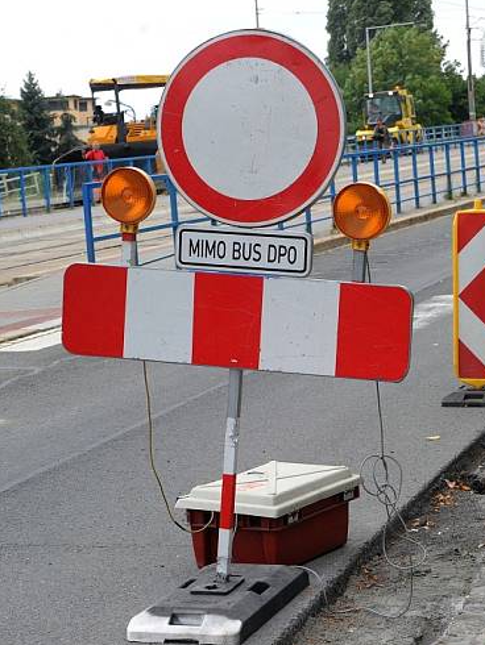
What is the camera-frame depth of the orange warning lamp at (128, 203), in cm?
493.0
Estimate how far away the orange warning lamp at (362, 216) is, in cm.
467.6
